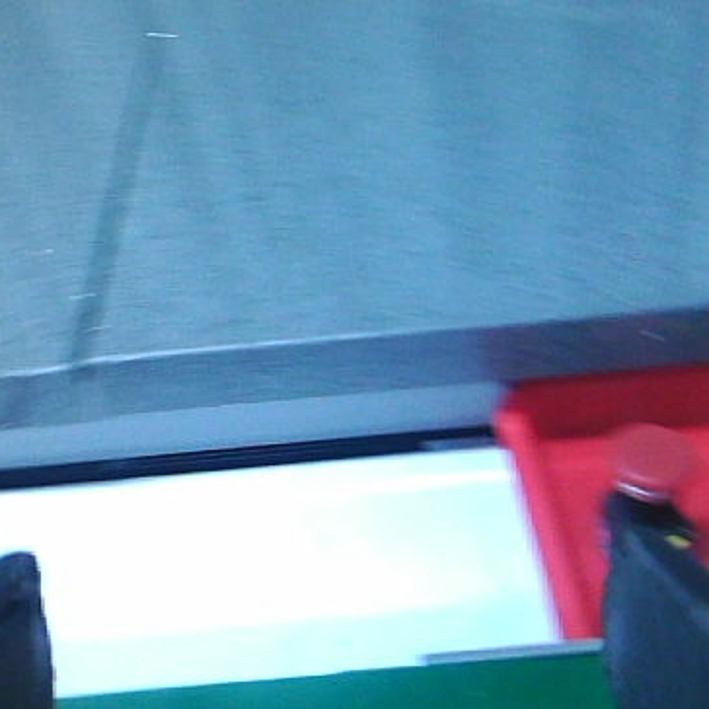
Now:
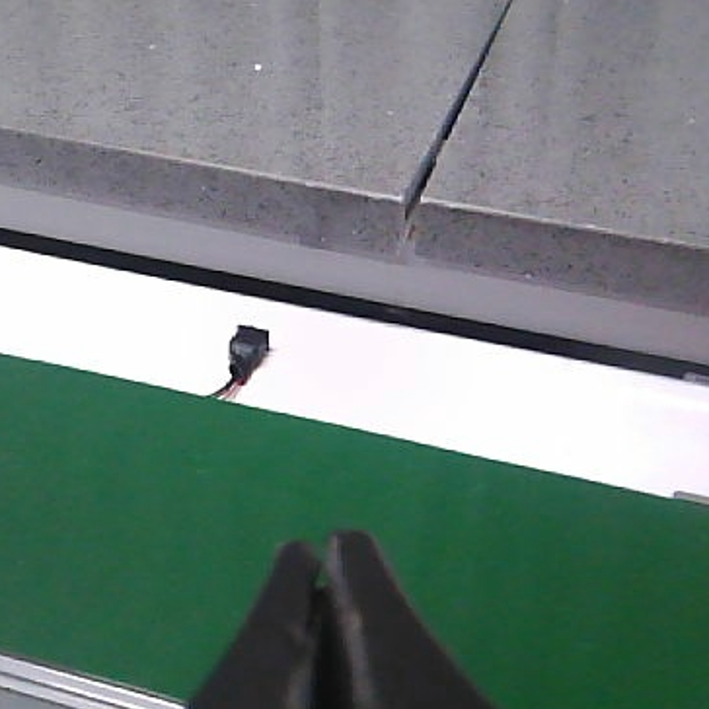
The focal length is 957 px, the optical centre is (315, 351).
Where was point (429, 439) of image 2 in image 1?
[177, 622]
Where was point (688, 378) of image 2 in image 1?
[427, 448]
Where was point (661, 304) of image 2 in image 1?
[373, 392]
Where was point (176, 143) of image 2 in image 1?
out of view
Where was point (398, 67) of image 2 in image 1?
[41, 186]
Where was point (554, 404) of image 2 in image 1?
[300, 527]
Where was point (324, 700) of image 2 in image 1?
on the gripper
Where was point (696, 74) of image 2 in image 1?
[352, 110]
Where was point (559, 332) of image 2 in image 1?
[288, 438]
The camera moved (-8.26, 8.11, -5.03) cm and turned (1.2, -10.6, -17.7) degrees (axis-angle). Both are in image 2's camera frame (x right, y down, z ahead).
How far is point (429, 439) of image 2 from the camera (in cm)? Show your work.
Same point in image 1: (177, 622)
Lens distortion: small
Corrected for the turn = (177, 622) rotated by (-1.2, 10.6, 17.7) degrees = (274, 611)
Disparity in y = 611 - 439 = 172 px
Pixels from centre = 611 - 351 = 260 px
Depth = (focal length * move down - pixels from centre * move ahead) / disparity = (957 * 8.11 - 260 * (-5.03)) / 172 = (7761.27 - (-1307.8)) / 172 = 9069.07 / 172 = 52.7 cm
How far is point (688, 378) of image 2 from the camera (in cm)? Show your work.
Same point in image 1: (427, 448)
Lens distortion: small
Corrected for the turn = (427, 448) rotated by (-1.2, 10.6, 17.7) degrees = (570, 531)
Disparity in y = 531 - 378 = 153 px
Pixels from centre = 531 - 351 = 180 px
Depth = (focal length * move down - pixels from centre * move ahead) / disparity = (957 * 8.11 - 180 * (-5.03)) / 153 = (7761.27 - (-905.4)) / 153 = 8666.67 / 153 = 56.6 cm
